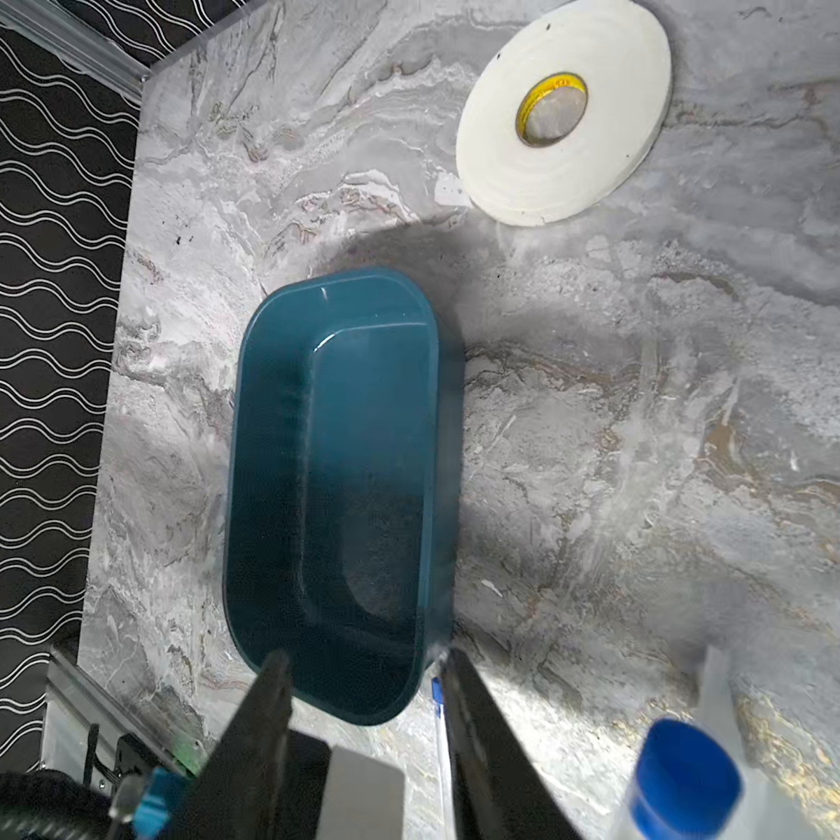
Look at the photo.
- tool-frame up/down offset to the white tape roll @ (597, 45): Up 6 in.
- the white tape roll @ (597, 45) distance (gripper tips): 13 in.
